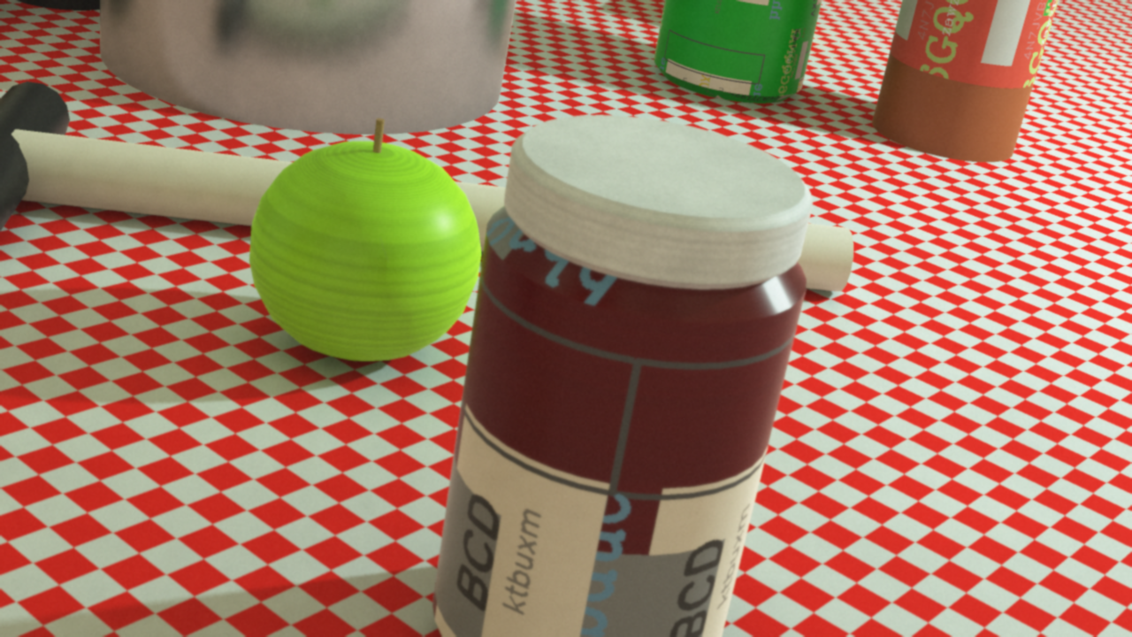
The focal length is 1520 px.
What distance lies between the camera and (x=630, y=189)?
296 millimetres

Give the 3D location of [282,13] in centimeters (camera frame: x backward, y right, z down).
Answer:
(-63.9, -11.9, -12.8)

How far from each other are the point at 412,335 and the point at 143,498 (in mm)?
99

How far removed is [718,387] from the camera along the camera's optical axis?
0.30m

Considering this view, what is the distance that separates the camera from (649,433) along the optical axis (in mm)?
302

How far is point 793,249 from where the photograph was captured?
1.000 feet

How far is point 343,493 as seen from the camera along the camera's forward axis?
40.5 centimetres

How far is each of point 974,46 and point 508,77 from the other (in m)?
0.24

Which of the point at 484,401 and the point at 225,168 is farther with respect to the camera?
the point at 225,168

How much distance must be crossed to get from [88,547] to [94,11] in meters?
0.48

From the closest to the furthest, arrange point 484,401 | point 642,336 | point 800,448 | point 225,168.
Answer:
point 642,336
point 484,401
point 800,448
point 225,168

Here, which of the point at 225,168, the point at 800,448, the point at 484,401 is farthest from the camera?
the point at 225,168

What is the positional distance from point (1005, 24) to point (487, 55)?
25.9 cm

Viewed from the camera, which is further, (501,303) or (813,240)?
(813,240)

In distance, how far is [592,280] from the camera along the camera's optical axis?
295 millimetres

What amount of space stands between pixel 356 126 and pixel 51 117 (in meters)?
0.14

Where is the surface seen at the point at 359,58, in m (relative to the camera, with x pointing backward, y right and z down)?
(-0.654, -0.089, -0.112)

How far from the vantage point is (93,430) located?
0.41 m

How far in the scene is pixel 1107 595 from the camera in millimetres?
419

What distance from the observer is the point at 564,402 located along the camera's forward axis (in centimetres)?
30.2

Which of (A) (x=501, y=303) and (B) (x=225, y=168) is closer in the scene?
(A) (x=501, y=303)

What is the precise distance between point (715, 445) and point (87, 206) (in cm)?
31.6

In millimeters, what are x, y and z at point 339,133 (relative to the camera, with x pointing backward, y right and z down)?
(-668, -100, -81)
